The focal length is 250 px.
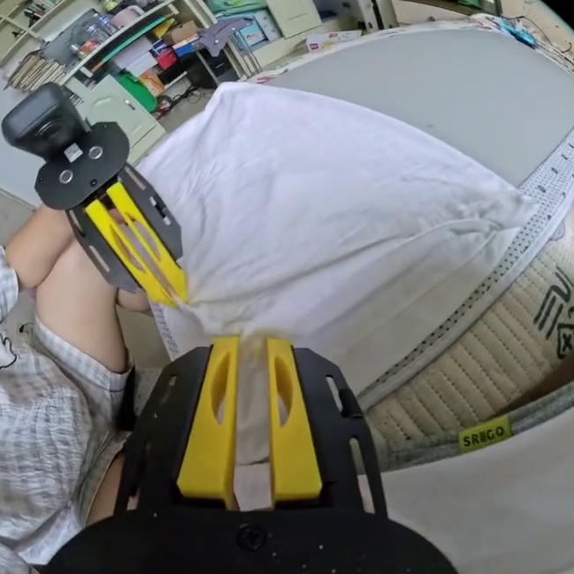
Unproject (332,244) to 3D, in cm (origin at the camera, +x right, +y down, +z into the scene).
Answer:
(4.4, -4.1, 24.0)

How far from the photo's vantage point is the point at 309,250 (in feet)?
0.80

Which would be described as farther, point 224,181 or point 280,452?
point 224,181

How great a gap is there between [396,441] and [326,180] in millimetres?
250

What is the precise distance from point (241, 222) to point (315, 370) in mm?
204

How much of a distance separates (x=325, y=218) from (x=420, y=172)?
124 mm

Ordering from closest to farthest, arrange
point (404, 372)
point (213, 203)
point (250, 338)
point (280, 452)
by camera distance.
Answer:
point (280, 452) < point (404, 372) < point (250, 338) < point (213, 203)

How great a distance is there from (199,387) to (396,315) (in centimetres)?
17.6

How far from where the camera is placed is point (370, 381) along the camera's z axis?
0.621ft

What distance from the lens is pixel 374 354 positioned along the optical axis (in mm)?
196

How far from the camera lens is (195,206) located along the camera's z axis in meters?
0.29

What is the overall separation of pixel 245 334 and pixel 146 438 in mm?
169

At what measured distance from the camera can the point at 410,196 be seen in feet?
0.79

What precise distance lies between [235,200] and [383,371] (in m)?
0.23

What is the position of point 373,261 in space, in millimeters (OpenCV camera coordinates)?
(79, -25, 224)

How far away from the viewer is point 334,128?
0.28 meters

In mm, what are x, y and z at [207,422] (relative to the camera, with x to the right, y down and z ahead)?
(-24, 41, 66)

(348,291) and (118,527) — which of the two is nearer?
(118,527)

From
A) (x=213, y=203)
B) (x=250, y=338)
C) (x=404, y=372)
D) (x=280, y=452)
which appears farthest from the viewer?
(x=213, y=203)

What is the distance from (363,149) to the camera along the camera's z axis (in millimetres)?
260

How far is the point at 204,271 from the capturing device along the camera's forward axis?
9.93 inches

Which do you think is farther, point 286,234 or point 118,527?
point 286,234

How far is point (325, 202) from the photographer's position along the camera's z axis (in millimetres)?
246
